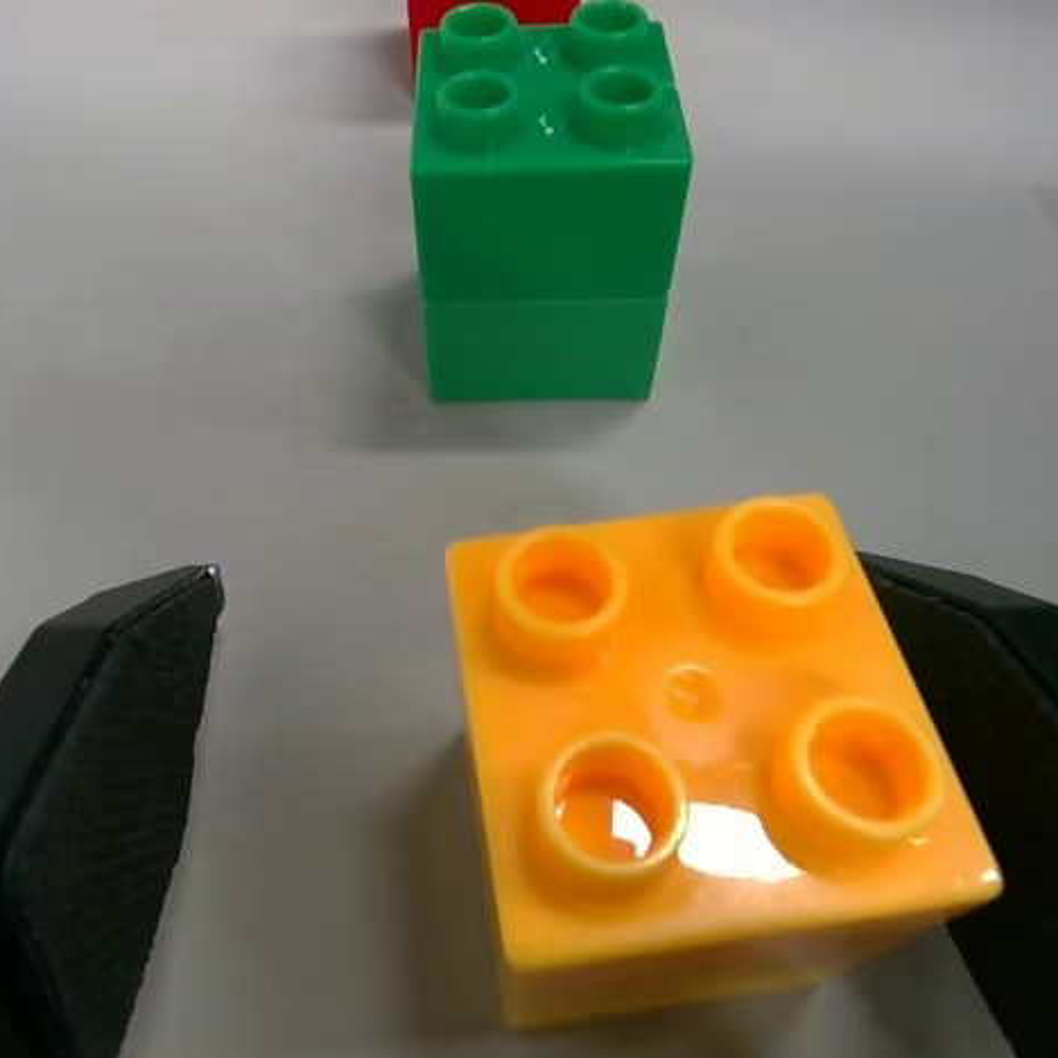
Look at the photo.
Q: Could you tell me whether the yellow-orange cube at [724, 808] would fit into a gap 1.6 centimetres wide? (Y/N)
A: N
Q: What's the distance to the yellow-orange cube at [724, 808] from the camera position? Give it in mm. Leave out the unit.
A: 63
